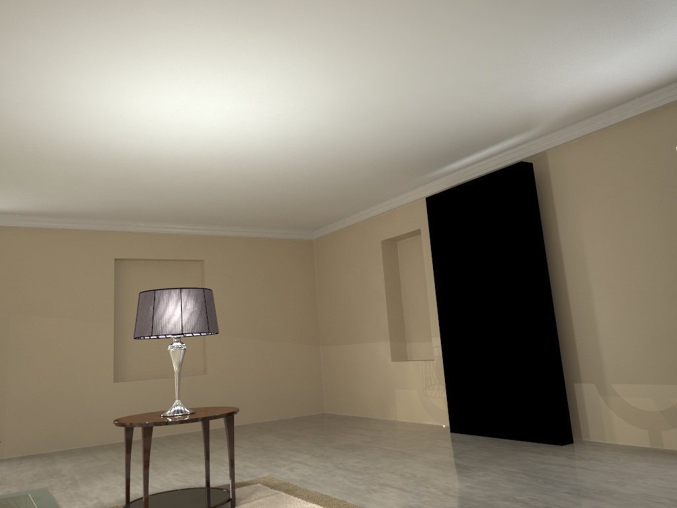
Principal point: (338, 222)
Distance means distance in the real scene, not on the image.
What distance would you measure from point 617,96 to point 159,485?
13.3ft

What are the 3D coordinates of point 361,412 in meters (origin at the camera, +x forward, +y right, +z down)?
(6.77, 0.27, 2.19)

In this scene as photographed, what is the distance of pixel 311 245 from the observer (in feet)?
25.9

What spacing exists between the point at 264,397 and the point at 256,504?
4.00m

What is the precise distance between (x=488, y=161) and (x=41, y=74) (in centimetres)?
361

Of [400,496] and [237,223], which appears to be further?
[237,223]

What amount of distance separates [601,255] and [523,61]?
5.59 feet

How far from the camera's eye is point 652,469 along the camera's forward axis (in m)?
3.33

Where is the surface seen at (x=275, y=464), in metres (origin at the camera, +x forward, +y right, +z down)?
(4.32, -0.47, 1.78)

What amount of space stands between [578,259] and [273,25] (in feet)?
9.70

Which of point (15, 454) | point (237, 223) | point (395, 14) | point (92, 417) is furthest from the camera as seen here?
point (237, 223)

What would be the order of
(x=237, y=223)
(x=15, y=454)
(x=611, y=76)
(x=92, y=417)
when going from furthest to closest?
1. (x=237, y=223)
2. (x=92, y=417)
3. (x=15, y=454)
4. (x=611, y=76)

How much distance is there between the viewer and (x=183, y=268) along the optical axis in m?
7.03

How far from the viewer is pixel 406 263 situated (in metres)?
6.59

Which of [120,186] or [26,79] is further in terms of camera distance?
[120,186]

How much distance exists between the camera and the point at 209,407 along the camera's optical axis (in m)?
3.52

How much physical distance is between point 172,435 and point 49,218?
2.67 m

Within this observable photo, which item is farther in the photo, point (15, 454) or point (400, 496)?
point (15, 454)

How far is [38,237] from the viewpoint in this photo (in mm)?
6126

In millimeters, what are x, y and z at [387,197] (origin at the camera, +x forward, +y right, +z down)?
(6398, 538, -275)

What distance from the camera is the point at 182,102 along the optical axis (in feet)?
12.0

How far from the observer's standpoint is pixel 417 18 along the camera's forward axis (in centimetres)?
290

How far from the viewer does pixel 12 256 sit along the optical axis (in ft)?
19.6
